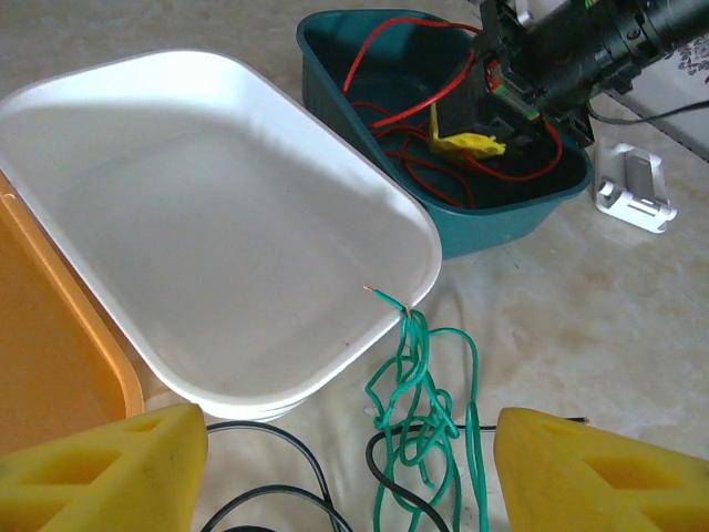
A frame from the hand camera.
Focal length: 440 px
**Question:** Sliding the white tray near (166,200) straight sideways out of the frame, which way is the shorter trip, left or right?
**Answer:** left

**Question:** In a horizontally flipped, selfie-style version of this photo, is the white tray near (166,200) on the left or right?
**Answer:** right

